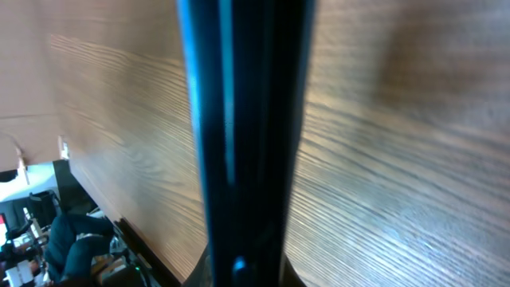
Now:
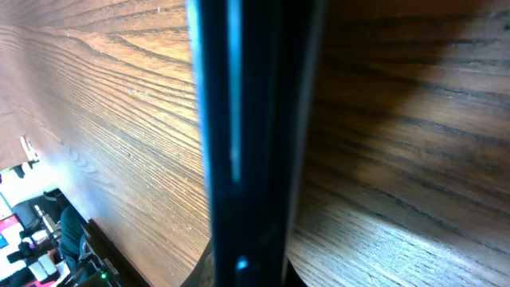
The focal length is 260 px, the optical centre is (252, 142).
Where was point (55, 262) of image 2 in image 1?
[33, 272]
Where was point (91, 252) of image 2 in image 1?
[125, 247]
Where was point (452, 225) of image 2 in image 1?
[468, 200]
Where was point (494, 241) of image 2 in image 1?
[487, 207]
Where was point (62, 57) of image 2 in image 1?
[176, 80]
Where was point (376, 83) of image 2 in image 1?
[435, 128]
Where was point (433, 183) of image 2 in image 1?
[459, 178]
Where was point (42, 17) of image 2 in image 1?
[169, 52]
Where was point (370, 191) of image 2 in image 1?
[425, 183]
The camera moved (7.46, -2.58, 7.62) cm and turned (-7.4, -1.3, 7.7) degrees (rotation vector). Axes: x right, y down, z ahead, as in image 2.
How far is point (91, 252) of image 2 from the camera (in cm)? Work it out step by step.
In image 1: (125, 247)
Lens distortion: small
With the camera's turn undone = (125, 247) rotated by (7.4, 1.3, -7.7) degrees = (150, 223)
Parallax in x = 150 − 91 = 59 px
Pixels from centre = 150 − 252 = -102 px
Depth = (focal length × move right − pixels from centre × move ahead) ÷ parallax = (260 × 7.46 − (-102) × 7.62) ÷ 59 = (1939.6 − (-777.24)) ÷ 59 = 2716.84 ÷ 59 = 46.0 cm
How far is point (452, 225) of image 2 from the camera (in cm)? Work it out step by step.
In image 1: (468, 200)
Lens distortion: small
With the camera's turn undone = (468, 200) rotated by (7.4, 1.3, -7.7) degrees = (479, 137)
Parallax in y = 137 − 225 = -88 px
Pixels from centre = 137 − 142 = -5 px
Depth = (focal length × move down − pixels from centre × move ahead) ÷ parallax = (260 × (-2.58) − (-5) × 7.62) ÷ (-88) = (-670.8 − (-38.1)) ÷ (-88) = -632.7 ÷ (-88) = 7.2 cm
